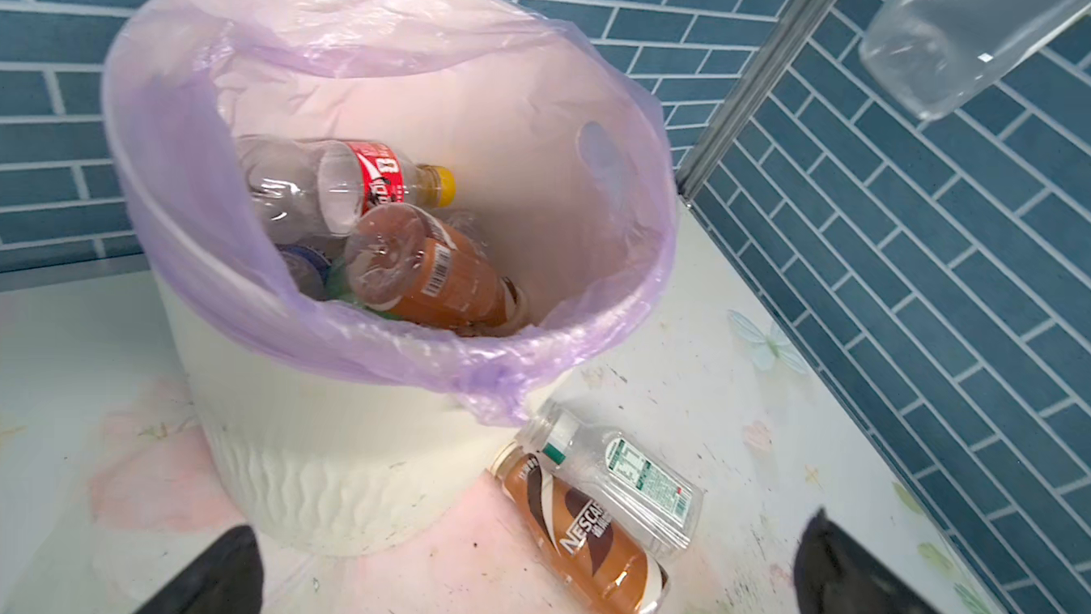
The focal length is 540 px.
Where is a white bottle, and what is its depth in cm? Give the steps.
Location: (597, 460)
Opposite edges: (595, 499), (638, 446)
Size in the image = √((638 − 595)² + (499 − 446)²) = 68 px
True size ≈ 5.6 cm
Depth = focal length × true size / size in the image = 540 × 5.6 / 68 = 44.5 cm
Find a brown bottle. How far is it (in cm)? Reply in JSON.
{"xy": [603, 564], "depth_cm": 39.4}
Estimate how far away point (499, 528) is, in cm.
44.7
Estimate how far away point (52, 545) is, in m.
0.347
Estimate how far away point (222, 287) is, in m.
0.165
